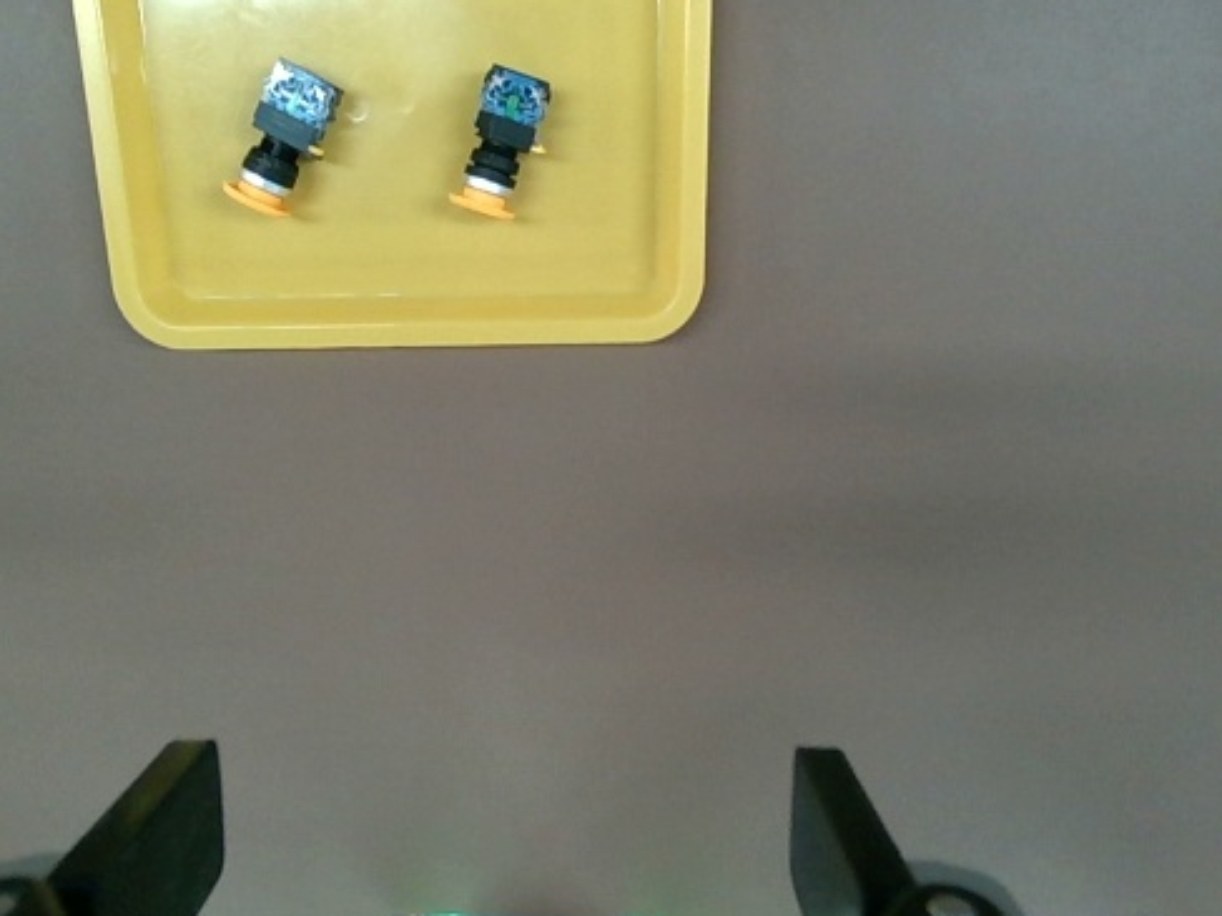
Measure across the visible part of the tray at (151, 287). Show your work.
True span: about 33.6 cm
Opposite edges: (84, 90), (711, 90)
Span in the image = 711 - 84 = 627 px
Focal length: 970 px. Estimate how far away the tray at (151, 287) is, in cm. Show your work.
Depth = focal length * true span / span in the image = 970 * 33.6 / 627 = 52.0 cm
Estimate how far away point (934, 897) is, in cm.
10.8
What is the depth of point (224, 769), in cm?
66.0
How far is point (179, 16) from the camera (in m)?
0.534
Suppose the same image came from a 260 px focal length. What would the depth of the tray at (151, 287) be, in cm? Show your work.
Depth = focal length * true span / span in the image = 260 * 33.6 / 627 = 13.9 cm
